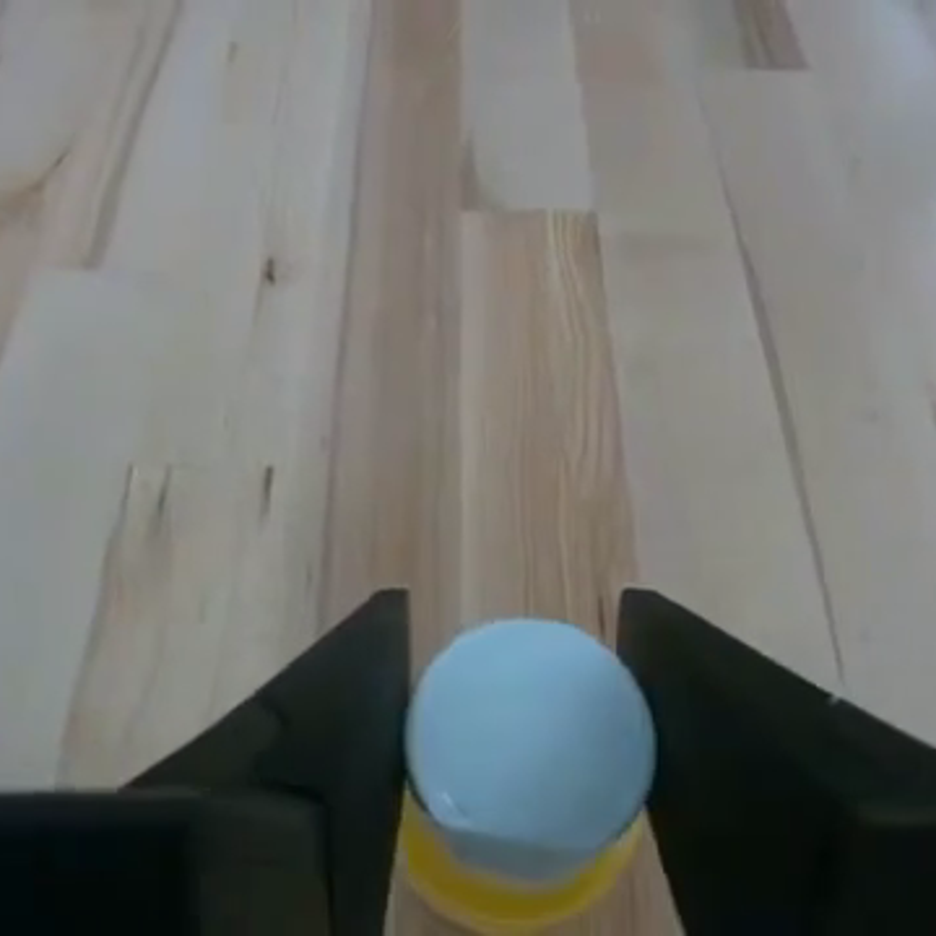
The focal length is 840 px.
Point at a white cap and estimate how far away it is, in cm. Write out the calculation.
Location: (529, 739)
Edge pixels: (458, 637), (599, 849)
Size in pixels = √((599 - 458)² + (849 - 637)²) = 255 px
True size ≈ 2.6 cm
Distance from the camera = focal length × true size / size in pixels = 840 × 2.6 / 255 = 8.6 cm
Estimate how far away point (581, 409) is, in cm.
23.2
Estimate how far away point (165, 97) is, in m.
0.303
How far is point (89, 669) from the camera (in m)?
0.193
